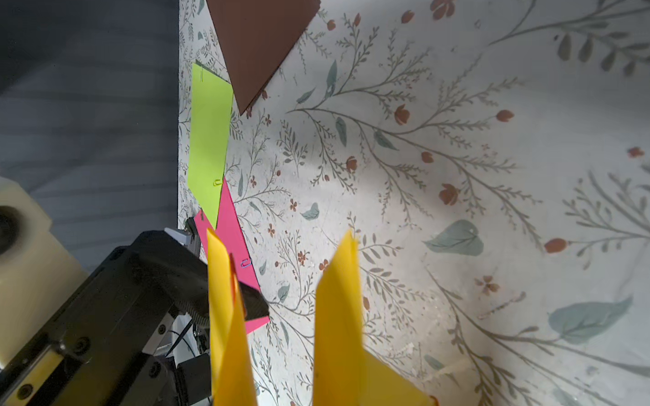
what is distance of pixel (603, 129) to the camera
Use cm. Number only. 13.9
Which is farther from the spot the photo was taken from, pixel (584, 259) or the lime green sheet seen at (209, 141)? lime green sheet seen at (209, 141)
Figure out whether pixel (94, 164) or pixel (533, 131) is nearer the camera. pixel (533, 131)
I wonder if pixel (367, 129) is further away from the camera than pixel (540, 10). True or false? True
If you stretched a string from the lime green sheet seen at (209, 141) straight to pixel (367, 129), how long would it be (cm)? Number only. 31.2
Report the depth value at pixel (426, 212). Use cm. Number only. 20.0
